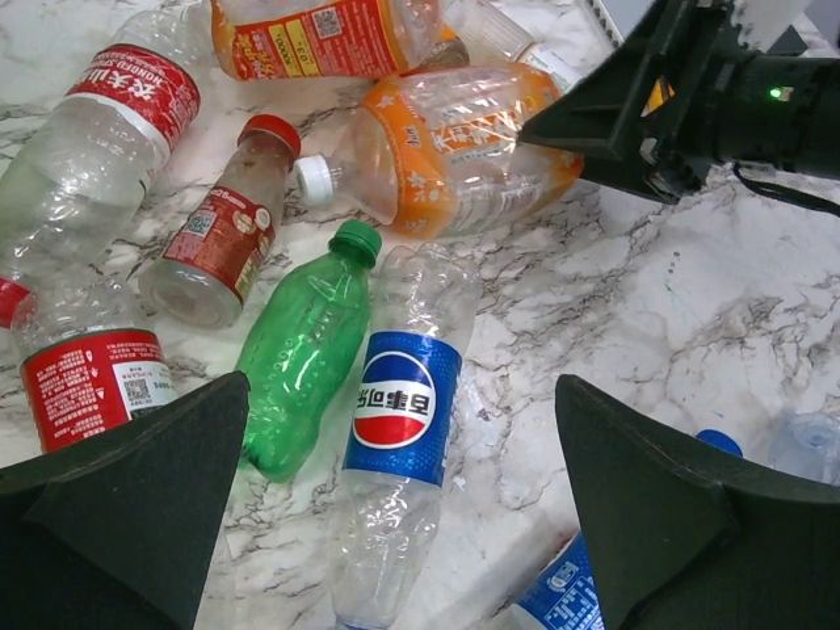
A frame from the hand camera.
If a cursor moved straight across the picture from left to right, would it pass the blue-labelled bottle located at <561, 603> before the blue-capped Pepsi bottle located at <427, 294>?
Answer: no
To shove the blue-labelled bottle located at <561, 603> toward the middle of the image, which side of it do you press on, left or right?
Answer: right
